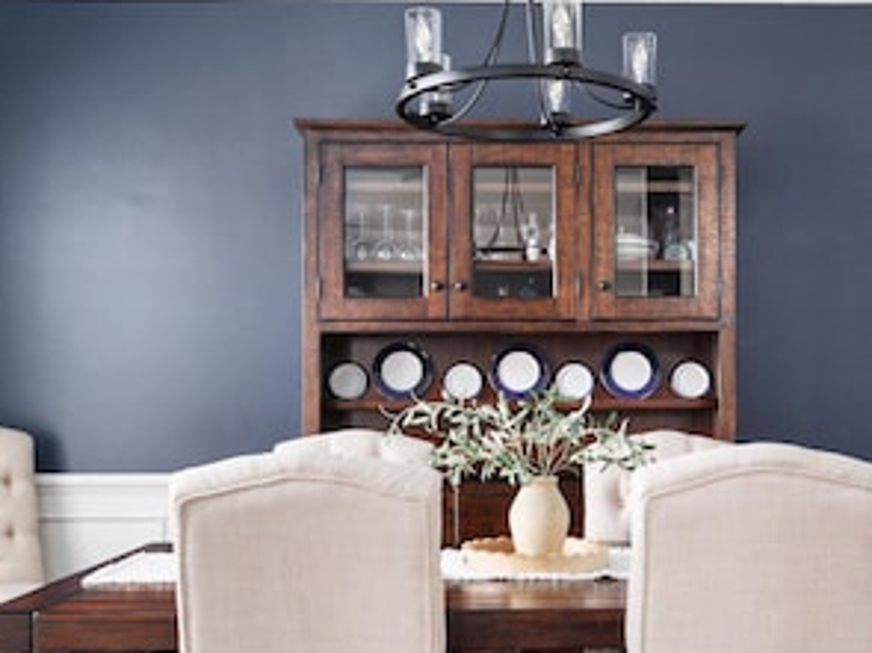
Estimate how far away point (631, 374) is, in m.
4.004
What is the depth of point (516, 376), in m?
3.975
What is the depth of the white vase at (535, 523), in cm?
240.6
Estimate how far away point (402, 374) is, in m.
3.971
